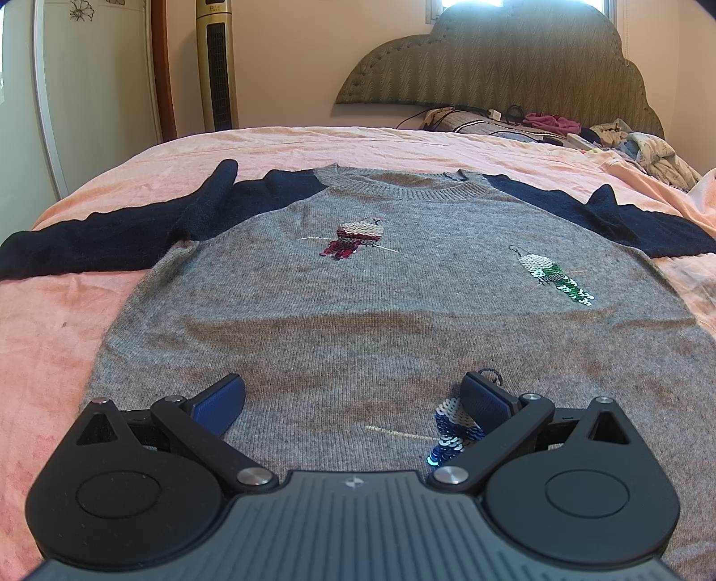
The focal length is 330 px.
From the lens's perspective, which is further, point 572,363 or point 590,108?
point 590,108

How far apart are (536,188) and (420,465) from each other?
1.278 ft

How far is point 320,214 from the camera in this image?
27.8cm

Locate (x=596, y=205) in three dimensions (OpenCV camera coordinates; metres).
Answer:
(0.288, -0.110, 0.310)

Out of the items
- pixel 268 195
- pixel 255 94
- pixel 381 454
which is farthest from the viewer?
pixel 255 94

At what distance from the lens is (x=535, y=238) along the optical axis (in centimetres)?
26.0

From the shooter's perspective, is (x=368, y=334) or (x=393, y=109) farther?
(x=393, y=109)

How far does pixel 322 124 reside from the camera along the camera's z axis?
1275 mm

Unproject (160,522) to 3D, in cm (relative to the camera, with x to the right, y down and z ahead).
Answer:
(-3.3, 3.9, 4.1)

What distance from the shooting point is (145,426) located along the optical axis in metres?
0.078

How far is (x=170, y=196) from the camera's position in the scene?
1.087 feet

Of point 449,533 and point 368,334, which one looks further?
point 368,334

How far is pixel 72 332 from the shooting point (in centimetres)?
16.2

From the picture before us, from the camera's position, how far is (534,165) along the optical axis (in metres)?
0.475

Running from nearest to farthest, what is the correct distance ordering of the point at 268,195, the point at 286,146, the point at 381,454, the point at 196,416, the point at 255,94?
the point at 196,416 → the point at 381,454 → the point at 268,195 → the point at 286,146 → the point at 255,94

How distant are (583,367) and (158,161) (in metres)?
0.617

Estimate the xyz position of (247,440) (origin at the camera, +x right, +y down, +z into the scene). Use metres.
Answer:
(-0.042, 0.056, 0.119)

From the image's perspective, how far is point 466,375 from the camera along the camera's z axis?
0.447 ft

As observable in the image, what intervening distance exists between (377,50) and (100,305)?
4.478 feet

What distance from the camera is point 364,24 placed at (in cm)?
101.5

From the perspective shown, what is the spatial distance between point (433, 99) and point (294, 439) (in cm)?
145.9

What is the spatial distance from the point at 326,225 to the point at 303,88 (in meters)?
1.209

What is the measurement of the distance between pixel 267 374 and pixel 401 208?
20.3 centimetres
